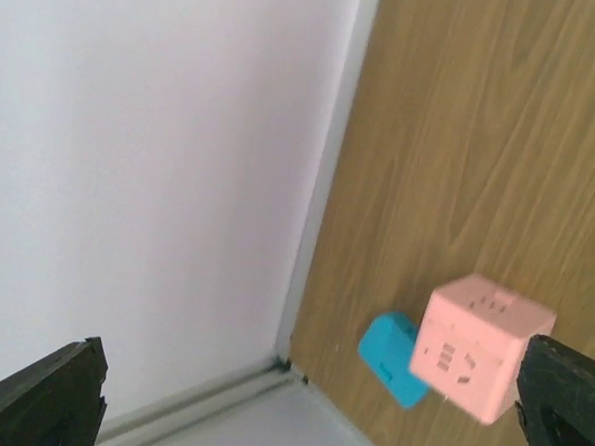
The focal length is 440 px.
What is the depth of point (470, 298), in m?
0.28
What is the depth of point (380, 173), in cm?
36.5
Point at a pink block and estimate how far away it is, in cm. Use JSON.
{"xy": [479, 325], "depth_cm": 25.0}
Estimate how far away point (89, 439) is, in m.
0.09
